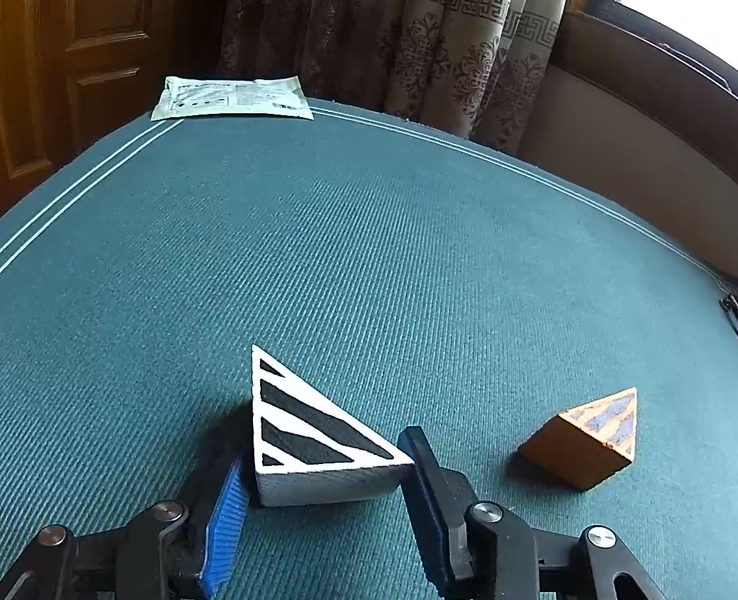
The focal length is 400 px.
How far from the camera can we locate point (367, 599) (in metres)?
0.094

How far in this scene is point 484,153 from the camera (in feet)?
1.197

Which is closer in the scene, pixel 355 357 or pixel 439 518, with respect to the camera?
pixel 439 518

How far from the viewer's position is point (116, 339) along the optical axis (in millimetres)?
135

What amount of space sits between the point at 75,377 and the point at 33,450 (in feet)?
0.110

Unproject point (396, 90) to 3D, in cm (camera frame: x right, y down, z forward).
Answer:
(5.1, -33.4, 57.5)

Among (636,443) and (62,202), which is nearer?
(636,443)

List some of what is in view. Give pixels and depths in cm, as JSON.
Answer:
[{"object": "paper packet", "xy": [232, 97], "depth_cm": 32.3}, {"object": "green table cloth", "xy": [324, 253], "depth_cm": 20.0}, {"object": "orange triangular block", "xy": [584, 443], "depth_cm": 12.3}]

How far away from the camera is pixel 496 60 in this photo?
512mm

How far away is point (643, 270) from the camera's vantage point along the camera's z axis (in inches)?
11.64

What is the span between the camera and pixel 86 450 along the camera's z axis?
0.333 feet

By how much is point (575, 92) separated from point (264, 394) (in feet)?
2.143

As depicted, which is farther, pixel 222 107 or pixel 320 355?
pixel 222 107

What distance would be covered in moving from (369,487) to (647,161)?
61.8cm

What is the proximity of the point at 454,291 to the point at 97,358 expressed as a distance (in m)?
0.168

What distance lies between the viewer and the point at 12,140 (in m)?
0.533

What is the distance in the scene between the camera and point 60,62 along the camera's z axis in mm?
516

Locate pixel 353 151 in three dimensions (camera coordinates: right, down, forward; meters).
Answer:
(-0.010, -0.115, 0.294)
